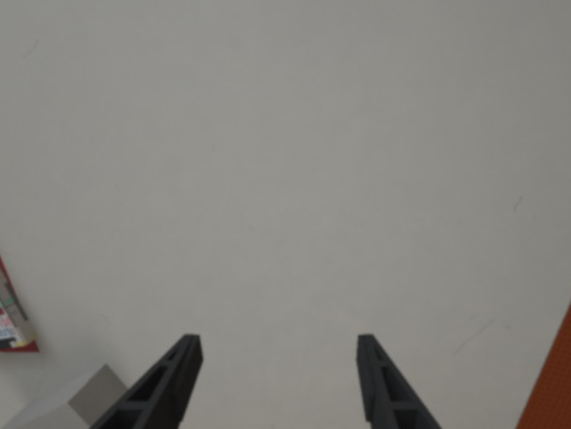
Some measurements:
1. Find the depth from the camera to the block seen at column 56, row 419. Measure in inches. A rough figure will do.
~10 in
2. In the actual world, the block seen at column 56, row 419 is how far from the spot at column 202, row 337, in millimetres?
~112 mm
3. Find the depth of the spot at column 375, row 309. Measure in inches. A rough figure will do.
~9 in
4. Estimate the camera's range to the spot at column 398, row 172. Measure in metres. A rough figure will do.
~0.20 m
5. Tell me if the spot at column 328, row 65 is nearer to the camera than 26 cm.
Yes
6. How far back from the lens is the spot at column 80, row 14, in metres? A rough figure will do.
~0.21 m
